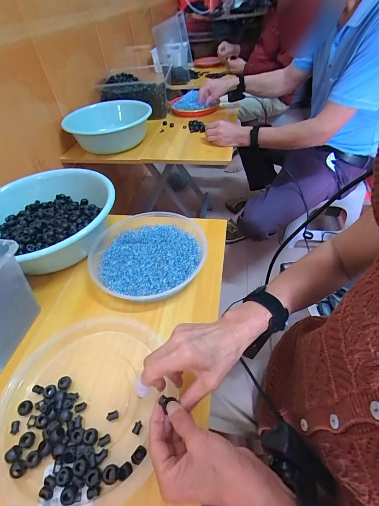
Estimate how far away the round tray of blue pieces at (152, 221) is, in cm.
52.2
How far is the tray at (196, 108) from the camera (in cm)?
108.6
